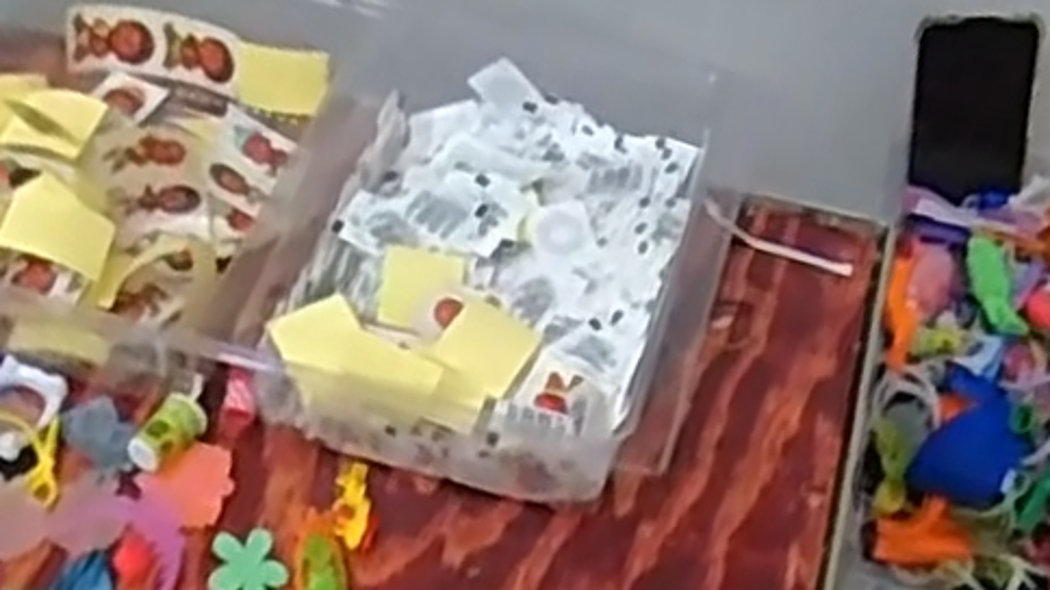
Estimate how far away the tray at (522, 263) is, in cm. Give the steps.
Edge pixels: (563, 40), (447, 483)
True size ≈ 17.9 cm
Apparent size = √((563 − 447)² + (483 − 40)²) = 458 px
Focal length ≈ 1440 px
Distance = focal length × true size ÷ apparent size = 1440 × 17.9 ÷ 458 = 56.3 cm
